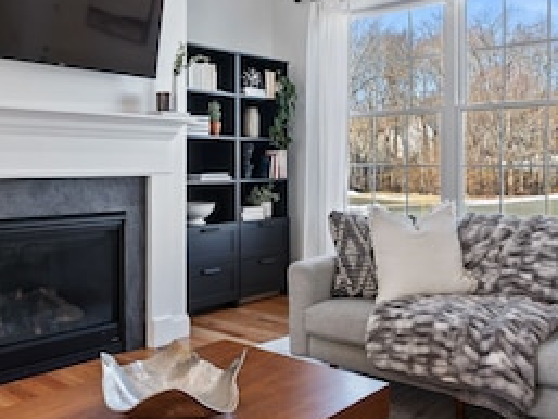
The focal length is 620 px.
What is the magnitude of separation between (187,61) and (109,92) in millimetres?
818

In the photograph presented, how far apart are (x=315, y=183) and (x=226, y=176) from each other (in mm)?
688

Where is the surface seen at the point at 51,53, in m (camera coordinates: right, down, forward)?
(-1.10, -0.76, 2.88)

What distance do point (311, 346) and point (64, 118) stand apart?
161cm

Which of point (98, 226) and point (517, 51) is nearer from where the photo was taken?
point (98, 226)

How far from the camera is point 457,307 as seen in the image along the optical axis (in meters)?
2.61

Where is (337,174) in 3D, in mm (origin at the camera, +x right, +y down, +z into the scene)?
(410, -262, 4586)

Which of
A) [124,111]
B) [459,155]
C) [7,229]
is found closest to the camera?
[7,229]

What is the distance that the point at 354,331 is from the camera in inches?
109

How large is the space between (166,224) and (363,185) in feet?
5.67

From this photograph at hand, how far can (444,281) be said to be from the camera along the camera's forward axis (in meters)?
2.90

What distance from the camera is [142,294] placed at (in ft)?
11.4

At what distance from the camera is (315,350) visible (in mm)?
2979

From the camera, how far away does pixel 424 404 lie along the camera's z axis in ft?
9.29

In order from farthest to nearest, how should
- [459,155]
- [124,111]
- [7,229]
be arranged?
[459,155] > [124,111] > [7,229]

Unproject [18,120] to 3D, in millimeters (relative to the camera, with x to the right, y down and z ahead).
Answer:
(-1207, -412, 2763)

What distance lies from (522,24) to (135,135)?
2.47 meters

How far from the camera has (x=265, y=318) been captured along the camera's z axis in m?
4.25

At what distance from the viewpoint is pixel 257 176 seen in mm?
4746

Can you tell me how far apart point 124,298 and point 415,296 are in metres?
1.54

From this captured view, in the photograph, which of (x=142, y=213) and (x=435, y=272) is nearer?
(x=435, y=272)

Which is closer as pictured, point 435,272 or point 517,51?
point 435,272

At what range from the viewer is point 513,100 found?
13.1 feet
